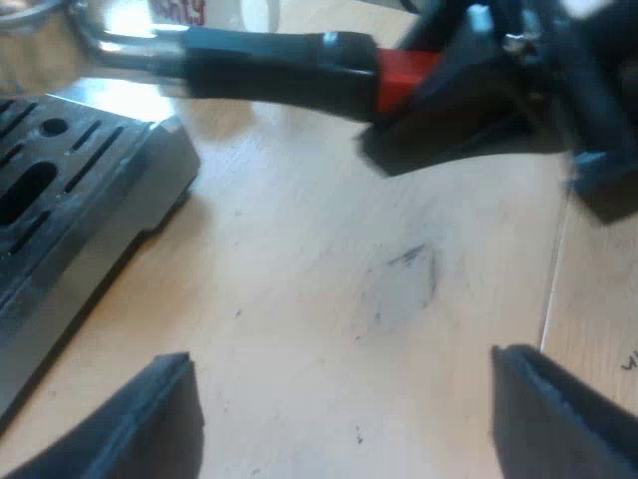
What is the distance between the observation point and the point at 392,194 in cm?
44.1

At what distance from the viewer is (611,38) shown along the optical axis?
17.5 cm

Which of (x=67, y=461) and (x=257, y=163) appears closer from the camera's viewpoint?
(x=67, y=461)

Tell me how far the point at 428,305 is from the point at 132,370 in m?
0.180

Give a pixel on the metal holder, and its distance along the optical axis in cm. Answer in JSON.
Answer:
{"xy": [269, 68], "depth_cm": 21.6}

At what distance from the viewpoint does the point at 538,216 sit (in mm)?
435

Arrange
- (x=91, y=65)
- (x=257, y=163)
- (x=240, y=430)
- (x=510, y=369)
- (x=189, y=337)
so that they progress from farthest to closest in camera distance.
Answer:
(x=257, y=163) → (x=189, y=337) → (x=240, y=430) → (x=91, y=65) → (x=510, y=369)

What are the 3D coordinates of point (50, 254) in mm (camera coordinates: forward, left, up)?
(319, 145, 0)

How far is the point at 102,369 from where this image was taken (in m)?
0.339

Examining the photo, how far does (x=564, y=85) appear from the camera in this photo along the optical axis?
0.595ft

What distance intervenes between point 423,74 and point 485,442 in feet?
0.663

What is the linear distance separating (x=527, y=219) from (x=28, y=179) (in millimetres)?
326

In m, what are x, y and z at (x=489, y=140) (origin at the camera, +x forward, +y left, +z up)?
(0.219, -0.059, 0.041)

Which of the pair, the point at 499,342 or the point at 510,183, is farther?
the point at 510,183

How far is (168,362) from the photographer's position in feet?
0.363

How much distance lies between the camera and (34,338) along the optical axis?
30.6cm

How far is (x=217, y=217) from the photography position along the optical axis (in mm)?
416

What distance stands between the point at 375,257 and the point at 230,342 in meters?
0.112

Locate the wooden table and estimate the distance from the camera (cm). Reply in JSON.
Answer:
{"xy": [349, 279], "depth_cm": 38.9}
